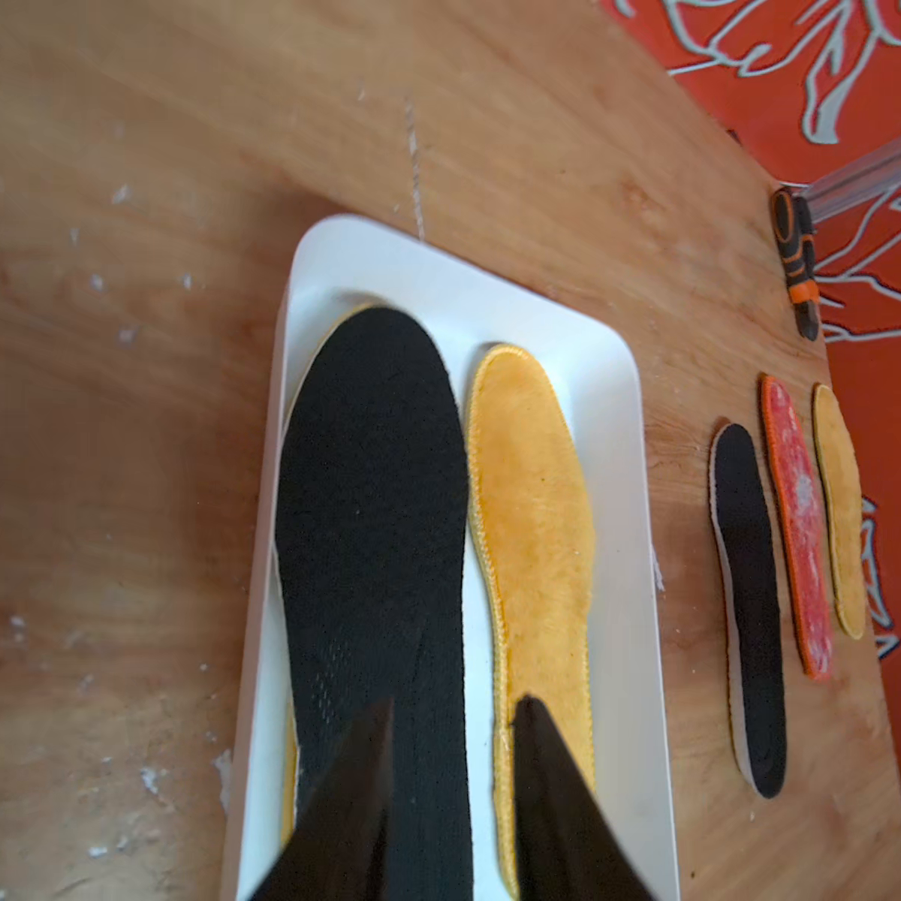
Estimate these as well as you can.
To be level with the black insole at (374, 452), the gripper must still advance 0.104 m.
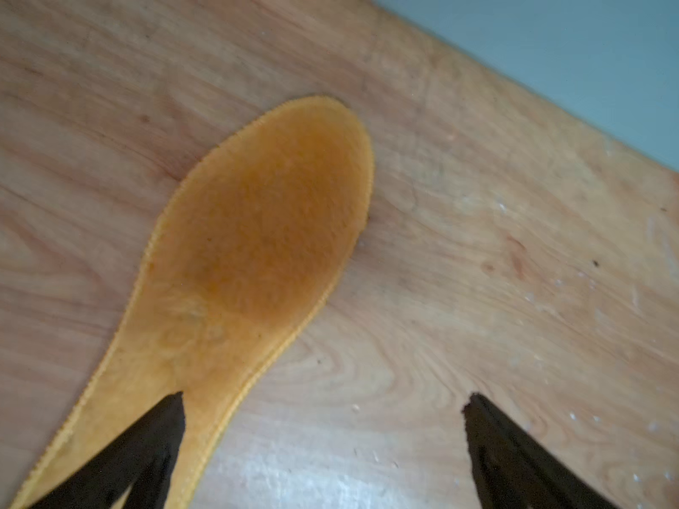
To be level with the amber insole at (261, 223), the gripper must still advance 0.064 m.
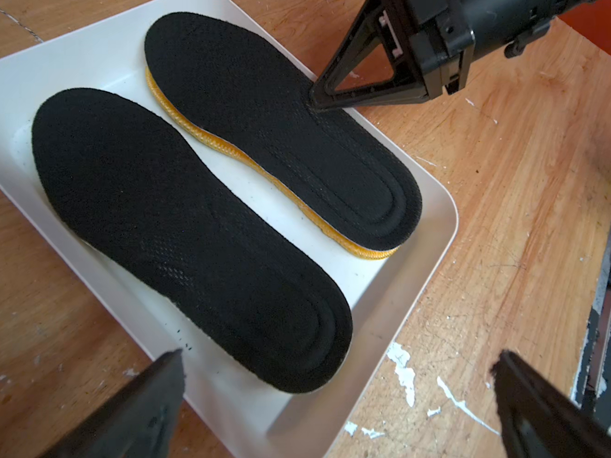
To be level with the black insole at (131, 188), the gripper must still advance 0.103 m.
